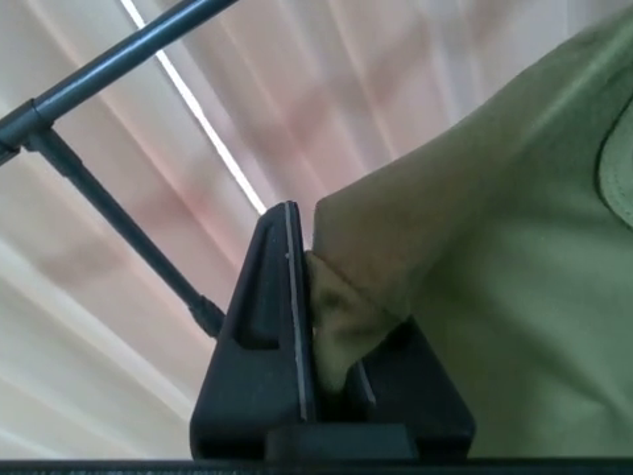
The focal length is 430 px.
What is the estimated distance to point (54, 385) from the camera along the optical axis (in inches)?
30.01

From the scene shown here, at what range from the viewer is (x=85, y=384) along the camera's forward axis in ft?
2.571

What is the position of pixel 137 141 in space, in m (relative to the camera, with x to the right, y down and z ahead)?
(-0.248, -0.133, 0.572)

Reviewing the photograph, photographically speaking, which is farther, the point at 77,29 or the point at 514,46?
the point at 514,46

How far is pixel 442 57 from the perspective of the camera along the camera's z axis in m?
0.662

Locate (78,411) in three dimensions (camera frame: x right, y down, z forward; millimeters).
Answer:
(-479, 350, 814)

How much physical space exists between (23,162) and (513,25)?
73.5cm

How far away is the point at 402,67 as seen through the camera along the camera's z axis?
0.650 metres

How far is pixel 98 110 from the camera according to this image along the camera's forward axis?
0.539 m

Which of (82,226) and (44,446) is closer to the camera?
(82,226)

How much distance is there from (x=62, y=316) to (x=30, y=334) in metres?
0.069

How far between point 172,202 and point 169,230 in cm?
5.2

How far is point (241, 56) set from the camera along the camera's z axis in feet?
1.854

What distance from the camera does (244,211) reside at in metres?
0.686

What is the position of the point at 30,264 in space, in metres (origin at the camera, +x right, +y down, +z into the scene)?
(-0.439, 0.042, 0.616)

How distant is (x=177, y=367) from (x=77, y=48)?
0.591 meters

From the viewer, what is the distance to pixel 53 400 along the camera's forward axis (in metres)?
0.779

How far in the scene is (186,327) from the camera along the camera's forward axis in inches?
30.53

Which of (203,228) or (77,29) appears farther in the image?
(203,228)

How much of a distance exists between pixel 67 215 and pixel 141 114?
18.9cm

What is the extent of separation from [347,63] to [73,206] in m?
0.444
